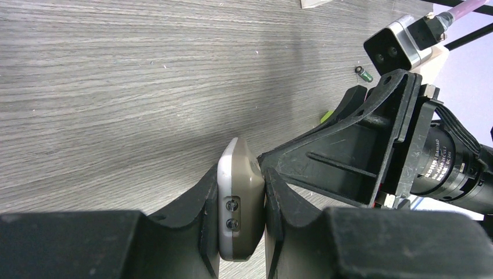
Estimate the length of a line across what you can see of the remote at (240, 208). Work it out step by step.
Real size ≈ 6.0 cm
Endpoints: (240, 138), (240, 261)
Size in the image = 261 - 138 = 123 px
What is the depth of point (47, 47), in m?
0.142
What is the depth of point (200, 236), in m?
0.072
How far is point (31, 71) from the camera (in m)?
0.138
